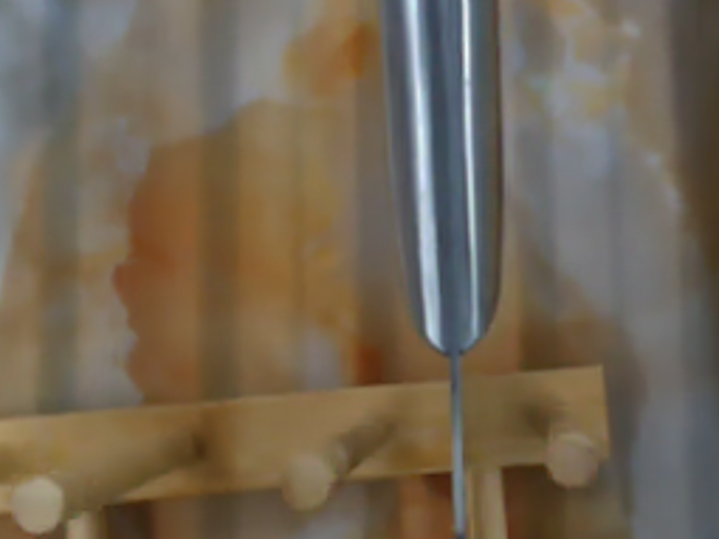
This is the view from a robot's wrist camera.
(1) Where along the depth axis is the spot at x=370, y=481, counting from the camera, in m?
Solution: About 0.316 m.
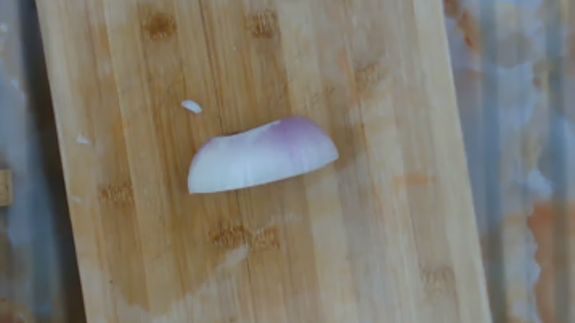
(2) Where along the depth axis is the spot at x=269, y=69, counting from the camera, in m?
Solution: About 0.430 m.
